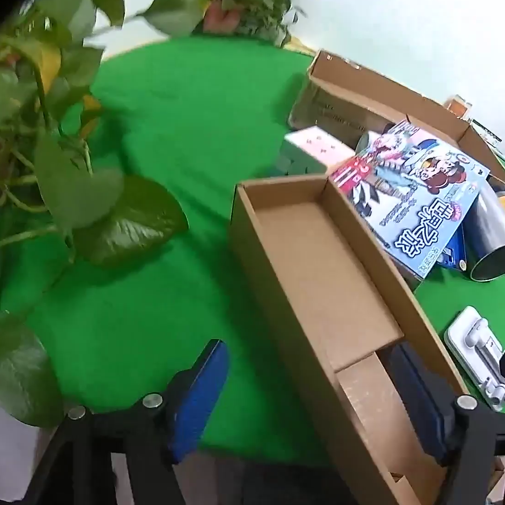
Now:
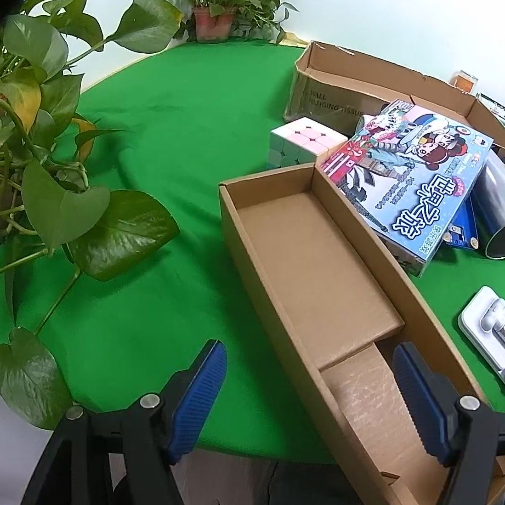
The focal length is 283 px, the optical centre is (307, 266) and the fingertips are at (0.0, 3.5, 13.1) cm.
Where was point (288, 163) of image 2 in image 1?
[299, 171]
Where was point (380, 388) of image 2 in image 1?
[380, 395]
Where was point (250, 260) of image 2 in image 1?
[269, 265]
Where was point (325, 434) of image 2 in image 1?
[327, 434]
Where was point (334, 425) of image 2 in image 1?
[345, 425]
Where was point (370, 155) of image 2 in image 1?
[376, 173]
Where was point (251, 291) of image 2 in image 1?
[260, 293]
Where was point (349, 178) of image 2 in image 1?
[355, 193]
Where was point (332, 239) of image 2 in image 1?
[340, 250]
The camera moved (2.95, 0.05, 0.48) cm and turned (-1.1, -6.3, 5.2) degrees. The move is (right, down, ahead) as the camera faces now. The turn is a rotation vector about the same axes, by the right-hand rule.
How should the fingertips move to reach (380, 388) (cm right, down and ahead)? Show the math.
Match in image 1: (380, 395)
Lens distortion: noticeable, but triangulation still works here
Without the rotation = (380, 395) rotated by (1.1, 6.3, -5.2) degrees = (425, 384)
Parallax in x = 425 - 380 = 45 px
Pixels from centre = 425 - 307 = 118 px
Depth = (focal length * move right - pixels from centre * move ahead) / parallax = (283 * 2.95 - 118 * 0.48) / 45 = (834.85 - 56.64) / 45 = 778.21 / 45 = 17.3 cm
Right of the camera ≈ 4.9 cm
Down from the camera ≈ 8.2 cm
From the fingertips = (right, down, depth) - fingertips = (4.9, 8.2, 17.3) - (0.0, 3.5, 13.1) = (4.9, 4.7, 4.2) cm
Would closing now pinch that exact spot? no
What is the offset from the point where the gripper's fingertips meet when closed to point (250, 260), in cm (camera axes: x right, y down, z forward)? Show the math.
Match in image 1: (269, 265)
Lens distortion: small
Without the rotation = (269, 265) rotated by (1.1, 6.3, -5.2) degrees = (300, 262)
Parallax in x = 300 - 250 = 50 px
Pixels from centre = 300 - 307 = -7 px
Depth = (focal length * move right - pixels from centre * move ahead) / parallax = (283 * 2.95 - (-7) * 0.48) / 50 = (834.85 - (-3.36)) / 50 = 838.21 / 50 = 16.8 cm
Right of the camera = (x - centre x) * depth / focal length = (250 - 307) * 16.8 / 283 = -3.4 cm
Down from the camera = (y - centre y) * depth / focal length = (260 - 266) * 16.8 / 283 = -0.4 cm
From the fingertips = (right, down, depth) - fingertips = (-3.4, -0.4, 16.8) - (0.0, 3.5, 13.1) = (-3.4, -3.9, 3.7) cm
Would closing now pinch that exact spot? no
